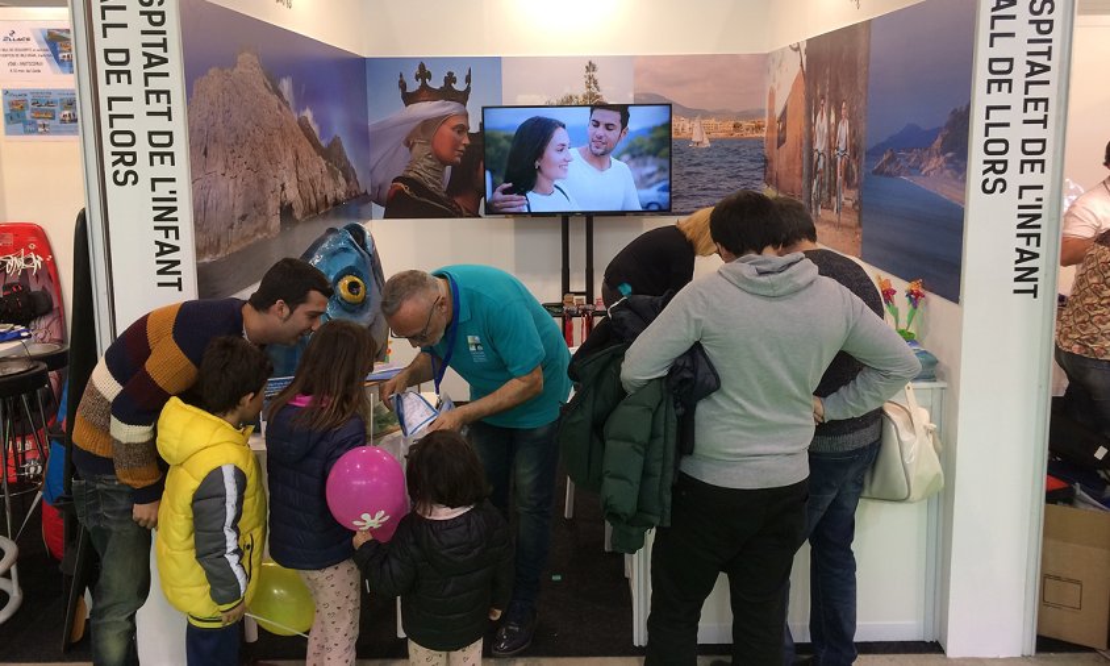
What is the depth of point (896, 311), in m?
3.12
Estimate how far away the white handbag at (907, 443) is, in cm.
267.8
